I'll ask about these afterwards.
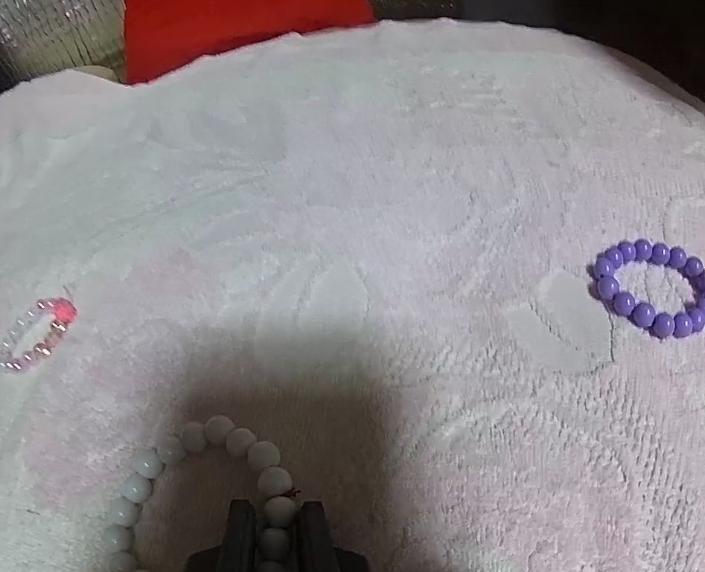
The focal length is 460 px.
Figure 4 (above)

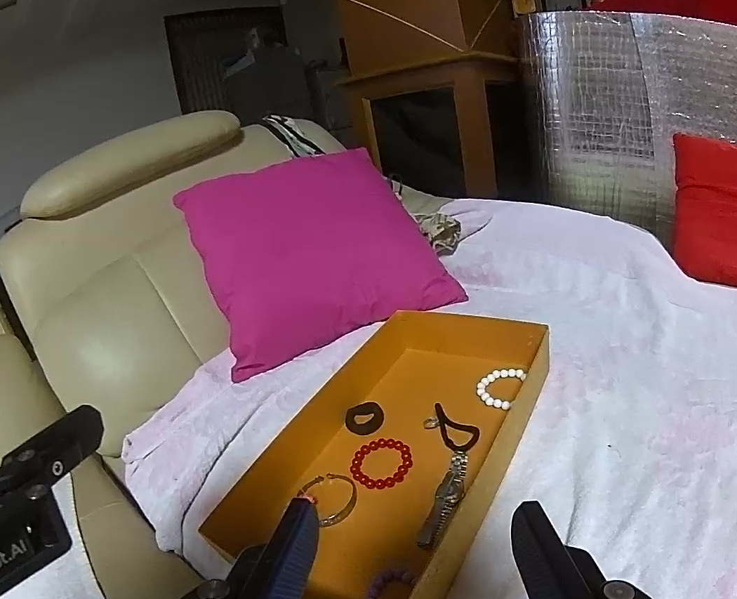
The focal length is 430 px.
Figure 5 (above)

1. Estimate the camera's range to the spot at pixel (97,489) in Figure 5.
I'd say 51.1 cm.
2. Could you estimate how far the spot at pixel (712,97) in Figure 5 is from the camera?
72.3 cm, roughly.
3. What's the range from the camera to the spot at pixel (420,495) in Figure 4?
I'd say 12.4 cm.
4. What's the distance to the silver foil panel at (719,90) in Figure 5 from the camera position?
Roughly 69.9 cm from the viewpoint.
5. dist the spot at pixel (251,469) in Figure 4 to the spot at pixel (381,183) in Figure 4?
~15.5 cm
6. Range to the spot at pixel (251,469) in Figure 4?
Depth: 13.3 cm.
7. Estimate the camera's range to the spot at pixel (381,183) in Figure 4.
Somewhere near 23.1 cm.
